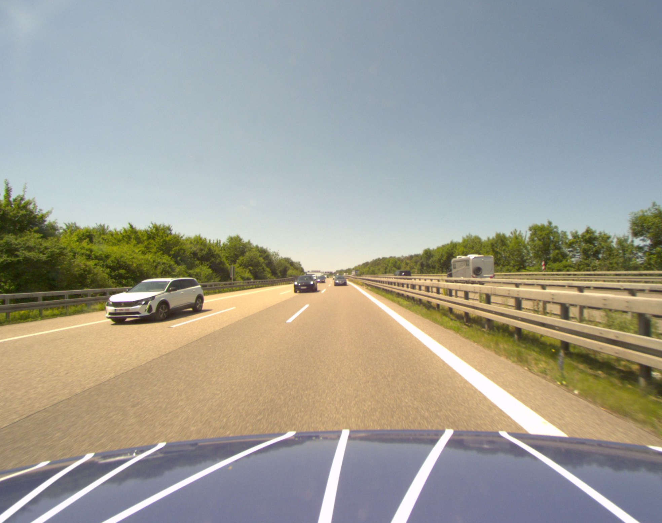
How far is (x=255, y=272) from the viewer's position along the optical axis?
57693 mm

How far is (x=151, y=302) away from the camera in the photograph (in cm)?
1154

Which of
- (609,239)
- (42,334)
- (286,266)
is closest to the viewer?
(42,334)

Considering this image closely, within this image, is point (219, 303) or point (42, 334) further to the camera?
point (219, 303)

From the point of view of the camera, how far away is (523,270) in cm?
3950

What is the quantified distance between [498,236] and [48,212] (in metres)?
49.6

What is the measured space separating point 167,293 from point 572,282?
3350 cm

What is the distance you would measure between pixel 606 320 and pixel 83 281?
25674mm

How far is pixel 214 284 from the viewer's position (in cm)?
3290

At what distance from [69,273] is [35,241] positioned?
2268 millimetres

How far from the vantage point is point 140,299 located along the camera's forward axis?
37.5 ft

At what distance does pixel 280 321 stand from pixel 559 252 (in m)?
40.2

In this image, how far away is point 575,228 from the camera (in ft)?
105

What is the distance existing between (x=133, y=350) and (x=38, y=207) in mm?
22611

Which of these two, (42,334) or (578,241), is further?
(578,241)

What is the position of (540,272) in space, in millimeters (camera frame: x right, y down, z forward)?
(23613, 1310, 33206)

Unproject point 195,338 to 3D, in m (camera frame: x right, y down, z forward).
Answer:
(-3.80, 2.18, 8.71)

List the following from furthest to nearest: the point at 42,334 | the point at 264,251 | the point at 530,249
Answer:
the point at 264,251 → the point at 530,249 → the point at 42,334

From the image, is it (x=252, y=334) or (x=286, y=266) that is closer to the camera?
(x=252, y=334)

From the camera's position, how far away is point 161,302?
1181cm

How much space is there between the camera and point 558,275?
30.3 m

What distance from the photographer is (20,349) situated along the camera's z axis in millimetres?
8239

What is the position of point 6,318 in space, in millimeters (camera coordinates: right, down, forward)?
(-13575, 2427, 13440)
